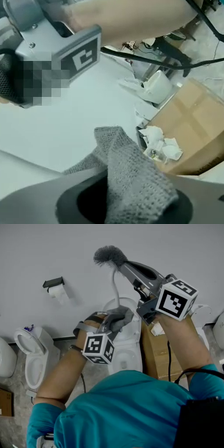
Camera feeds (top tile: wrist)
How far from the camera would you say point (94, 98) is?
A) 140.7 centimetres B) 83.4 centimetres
A
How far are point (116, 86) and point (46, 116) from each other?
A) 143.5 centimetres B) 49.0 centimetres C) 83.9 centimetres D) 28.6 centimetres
A
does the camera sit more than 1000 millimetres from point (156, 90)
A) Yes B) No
A
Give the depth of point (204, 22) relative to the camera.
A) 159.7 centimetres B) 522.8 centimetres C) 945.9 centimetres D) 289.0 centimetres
A
